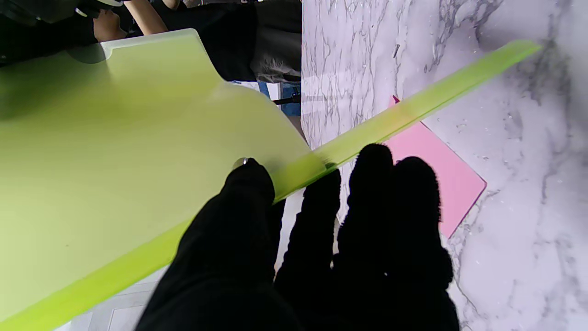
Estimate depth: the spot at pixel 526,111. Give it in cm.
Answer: Its depth is about 16.2 cm.
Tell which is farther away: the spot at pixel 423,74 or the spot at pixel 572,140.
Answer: The spot at pixel 423,74 is further.
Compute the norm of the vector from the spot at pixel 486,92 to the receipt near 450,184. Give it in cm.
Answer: 8.6 cm
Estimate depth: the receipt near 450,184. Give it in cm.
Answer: I'd estimate 23.7 cm.
